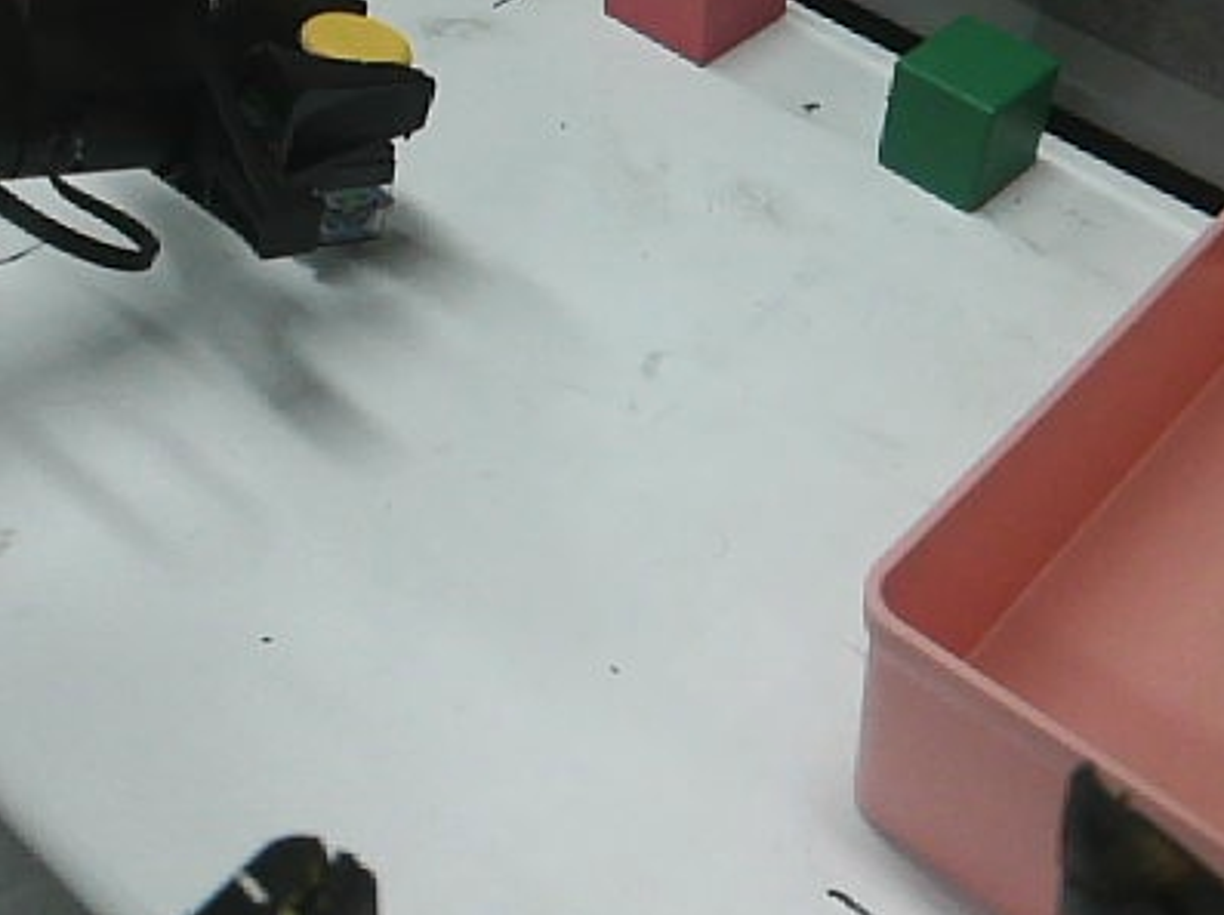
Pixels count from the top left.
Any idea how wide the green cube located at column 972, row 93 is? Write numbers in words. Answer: Seven centimetres.
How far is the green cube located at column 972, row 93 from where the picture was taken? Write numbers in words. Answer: Fifty-nine centimetres.
